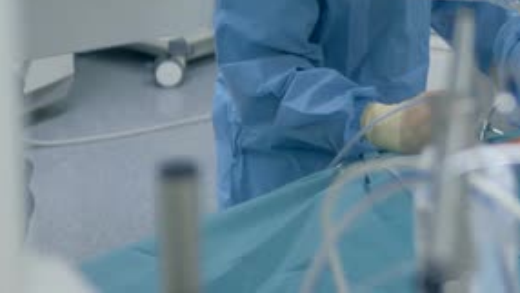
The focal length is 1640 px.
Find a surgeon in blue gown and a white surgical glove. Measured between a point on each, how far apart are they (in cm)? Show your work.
Surgeon in blue gown: pixel (308, 48), depth: about 293.2 cm
White surgical glove: pixel (400, 124), depth: about 271.1 cm
Gap across the image: about 20.8 cm
Depth gap = 293.2 - 271.1 = 22.1 cm
Total distance = sqrt(gap across the image^2 + depth gap^2) = sqrt(20.8^2 + 22.1^2) = 30.3 cm
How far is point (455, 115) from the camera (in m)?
1.61
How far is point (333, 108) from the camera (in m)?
2.79
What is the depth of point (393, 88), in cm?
305.3
